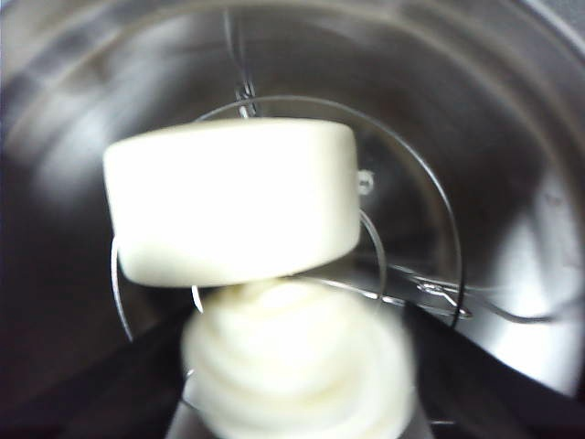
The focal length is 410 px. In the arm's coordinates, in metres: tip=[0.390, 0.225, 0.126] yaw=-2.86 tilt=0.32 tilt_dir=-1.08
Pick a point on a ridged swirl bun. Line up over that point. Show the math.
Ridged swirl bun: at (297, 367)
Going straight down, the gripper lands at: (303, 317)
Error right in the image ≈ 0.000 m
Error up in the image ≈ -0.004 m
Image right, in the arm's axes = (cos(yaw), sin(yaw)) = (cos(-2.86), sin(-2.86)) = (-0.961, -0.278)
Image up, in the arm's axes = (-sin(yaw), cos(yaw)) = (0.278, -0.961)
Move = error right * image right + error up * image up = 0.000 * (-0.961, -0.278) + (-0.004) * (0.278, -0.961) = (-0.001, 0.004) m
New position = tip + move = (0.390, 0.225) + (-0.001, 0.004) = (0.389, 0.229) m
Distance to move = sqrt((-0.001)^2 + 0.004^2) = 0.004 m
Lined up already (within 0.02 m)? 0.004 < 0.02, so yes
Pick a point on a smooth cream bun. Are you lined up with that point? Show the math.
Smooth cream bun: at (229, 202)
Going straight down, the gripper lands at: (303, 317)
Error right in the image ≈ -0.014 m
Error up in the image ≈ 0.035 m
Image right, in the arm's axes = (cos(yaw), sin(yaw)) = (cos(-2.86), sin(-2.86)) = (-0.961, -0.278)
Image up, in the arm's axes = (-sin(yaw), cos(yaw)) = (0.278, -0.961)
Move = error right * image right + error up * image up = -0.014 * (-0.961, -0.278) + 0.035 * (0.278, -0.961) = (0.023, -0.030) m
New position = tip + move = (0.390, 0.225) + (0.023, -0.030) = (0.413, 0.195) m
Distance to move = sqrt(0.023^2 + (-0.030)^2) = 0.038 m
Lined up (within 0.02 m)? 0.038 >= 0.02, so no
